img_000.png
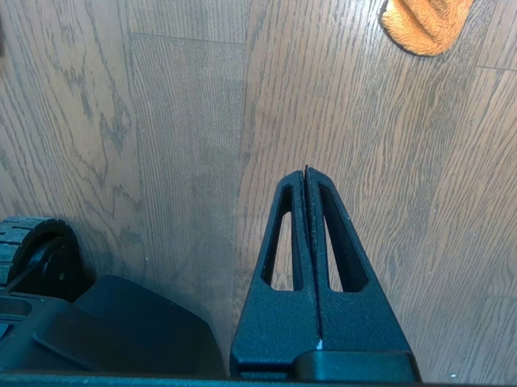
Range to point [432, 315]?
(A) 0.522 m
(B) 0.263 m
(A)
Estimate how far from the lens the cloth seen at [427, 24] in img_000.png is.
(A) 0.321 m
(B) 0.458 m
(A)
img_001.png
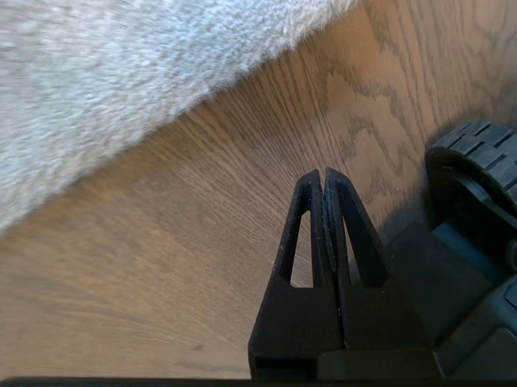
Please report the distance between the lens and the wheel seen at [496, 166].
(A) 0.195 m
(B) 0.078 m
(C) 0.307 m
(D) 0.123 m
(C)
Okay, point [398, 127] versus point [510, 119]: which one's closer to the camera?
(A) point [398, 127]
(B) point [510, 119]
(A)
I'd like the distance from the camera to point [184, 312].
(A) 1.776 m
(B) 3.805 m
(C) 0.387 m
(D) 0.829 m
(C)
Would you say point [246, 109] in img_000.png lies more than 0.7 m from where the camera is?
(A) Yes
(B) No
(B)
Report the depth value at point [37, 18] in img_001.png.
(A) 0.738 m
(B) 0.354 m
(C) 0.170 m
(C)
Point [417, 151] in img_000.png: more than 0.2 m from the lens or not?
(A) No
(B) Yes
(B)
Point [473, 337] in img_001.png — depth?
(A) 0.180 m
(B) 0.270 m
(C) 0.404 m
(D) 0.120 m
(B)
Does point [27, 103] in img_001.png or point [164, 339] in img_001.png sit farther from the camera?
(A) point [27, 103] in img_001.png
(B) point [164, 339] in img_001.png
(B)
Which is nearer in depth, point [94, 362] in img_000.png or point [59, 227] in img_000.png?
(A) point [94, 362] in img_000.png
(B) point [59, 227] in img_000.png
(A)
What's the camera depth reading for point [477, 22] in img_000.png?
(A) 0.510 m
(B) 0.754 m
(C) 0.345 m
(C)
